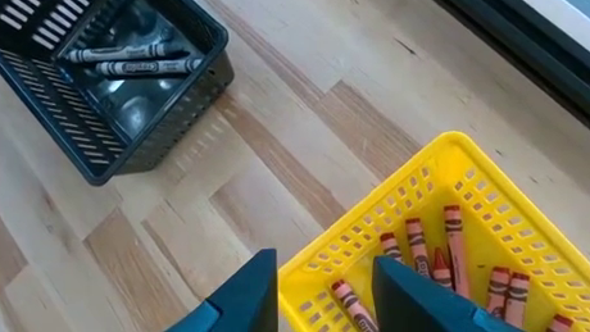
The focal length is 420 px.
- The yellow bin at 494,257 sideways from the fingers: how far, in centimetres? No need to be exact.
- 9 cm right
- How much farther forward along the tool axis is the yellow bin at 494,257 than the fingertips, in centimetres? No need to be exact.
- 10 cm
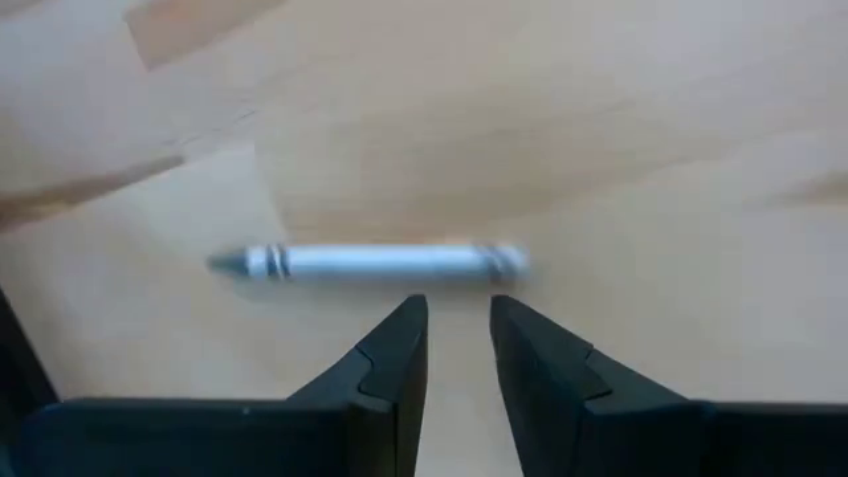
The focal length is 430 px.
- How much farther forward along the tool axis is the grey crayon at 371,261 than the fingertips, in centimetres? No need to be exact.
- 2 cm
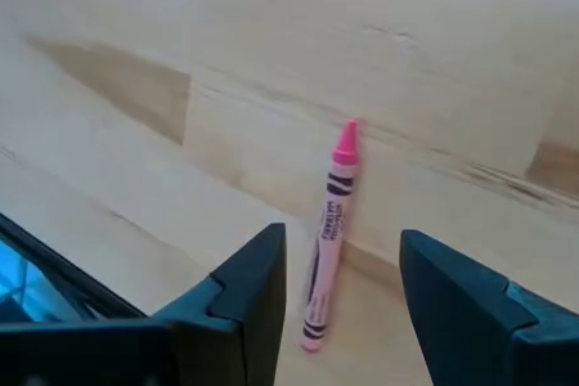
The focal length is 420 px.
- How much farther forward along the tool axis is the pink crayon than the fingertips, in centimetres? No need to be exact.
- 4 cm
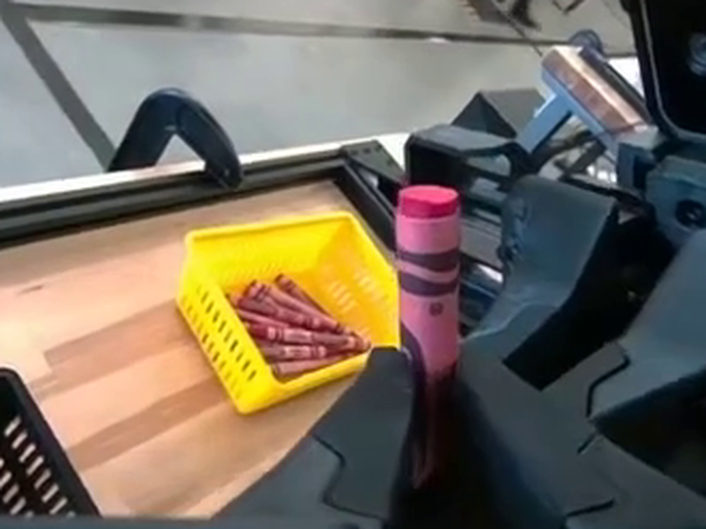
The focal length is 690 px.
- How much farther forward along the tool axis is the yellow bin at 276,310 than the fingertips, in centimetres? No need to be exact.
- 34 cm
